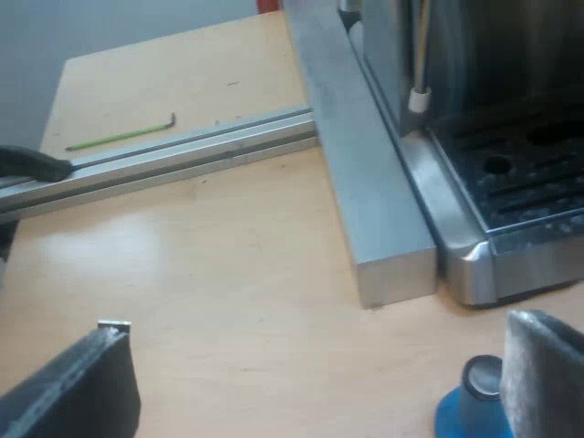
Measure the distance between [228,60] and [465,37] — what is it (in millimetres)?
334

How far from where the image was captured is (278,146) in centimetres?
50.3

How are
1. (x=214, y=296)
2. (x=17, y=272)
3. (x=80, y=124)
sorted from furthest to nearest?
(x=80, y=124), (x=17, y=272), (x=214, y=296)

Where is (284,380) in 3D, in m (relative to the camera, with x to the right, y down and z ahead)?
(-0.010, 0.095, 0.356)

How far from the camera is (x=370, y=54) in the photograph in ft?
1.53

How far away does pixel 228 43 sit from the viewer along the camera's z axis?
2.159 feet

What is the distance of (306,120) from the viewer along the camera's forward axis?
49.2cm

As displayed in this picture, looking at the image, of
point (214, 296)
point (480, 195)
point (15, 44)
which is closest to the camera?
point (480, 195)

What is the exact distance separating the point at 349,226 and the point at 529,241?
110 millimetres

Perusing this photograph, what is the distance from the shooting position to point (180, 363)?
37.7 centimetres

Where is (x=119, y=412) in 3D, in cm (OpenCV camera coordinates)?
(-3.6, 3.5, 11.0)

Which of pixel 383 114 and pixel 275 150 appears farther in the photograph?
pixel 275 150

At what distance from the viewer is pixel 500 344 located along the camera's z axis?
0.35 metres

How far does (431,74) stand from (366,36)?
0.391 feet

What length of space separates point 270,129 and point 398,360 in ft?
0.79

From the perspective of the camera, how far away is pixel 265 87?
1.915 ft

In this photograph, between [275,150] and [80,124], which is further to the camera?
[80,124]

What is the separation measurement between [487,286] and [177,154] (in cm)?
28.9

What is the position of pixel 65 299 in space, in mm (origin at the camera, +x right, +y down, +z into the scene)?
(-182, 52, 433)

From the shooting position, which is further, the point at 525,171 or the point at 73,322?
the point at 73,322

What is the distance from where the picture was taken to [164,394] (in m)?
0.36

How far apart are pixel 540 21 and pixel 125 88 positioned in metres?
0.44

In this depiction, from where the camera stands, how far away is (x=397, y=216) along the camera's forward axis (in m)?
0.37
